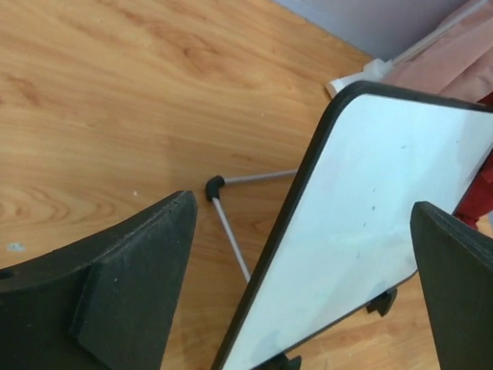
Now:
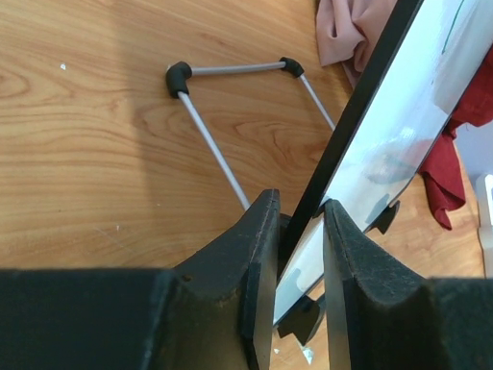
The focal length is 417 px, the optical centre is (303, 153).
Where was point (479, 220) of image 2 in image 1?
out of view
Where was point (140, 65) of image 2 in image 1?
[186, 185]
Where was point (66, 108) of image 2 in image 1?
hidden
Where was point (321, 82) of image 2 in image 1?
hidden
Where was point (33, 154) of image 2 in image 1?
hidden
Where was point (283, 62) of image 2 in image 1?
hidden
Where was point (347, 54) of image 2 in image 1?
hidden
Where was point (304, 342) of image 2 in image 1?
out of view
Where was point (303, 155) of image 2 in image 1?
hidden
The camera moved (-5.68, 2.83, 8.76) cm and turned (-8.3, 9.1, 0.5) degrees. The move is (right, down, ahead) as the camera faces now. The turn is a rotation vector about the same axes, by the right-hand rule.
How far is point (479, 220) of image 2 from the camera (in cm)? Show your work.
In image 1: out of view, so can't triangulate
Estimated depth: about 72.9 cm
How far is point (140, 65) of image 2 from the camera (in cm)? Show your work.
In image 1: (186, 185)
Lens distortion: small
Corrected for the turn = (186, 185) rotated by (8.3, -9.1, -0.5) degrees = (111, 126)
Disparity in y = 126 - 65 = 61 px
Pixels from centre = 126 - 153 = -27 px
Depth = (focal length * move down - pixels from centre * move ahead) / disparity = (417 * 2.83 - (-27) * 8.76) / 61 = (1180.11 - (-236.52)) / 61 = 1416.63 / 61 = 23.2 cm
